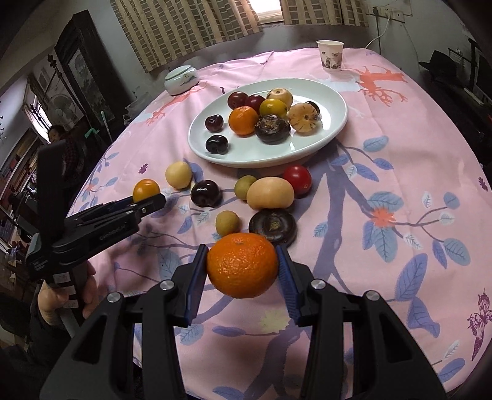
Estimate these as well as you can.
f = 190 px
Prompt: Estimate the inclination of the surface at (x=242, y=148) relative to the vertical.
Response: 89 degrees

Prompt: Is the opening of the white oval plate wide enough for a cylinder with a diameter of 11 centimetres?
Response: Yes

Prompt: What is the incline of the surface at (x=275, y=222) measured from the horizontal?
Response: 8 degrees

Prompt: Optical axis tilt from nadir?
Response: 39 degrees

